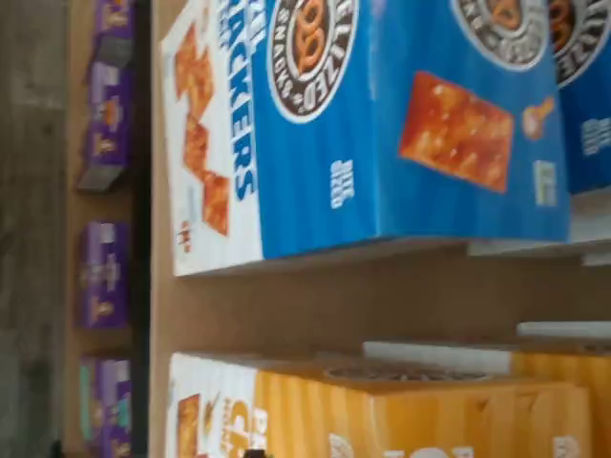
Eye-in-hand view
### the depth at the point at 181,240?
0.32 m

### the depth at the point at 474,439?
0.14 m

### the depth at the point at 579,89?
0.23 m

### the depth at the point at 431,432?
0.14 m

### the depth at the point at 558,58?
0.24 m

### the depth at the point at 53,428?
0.95 m

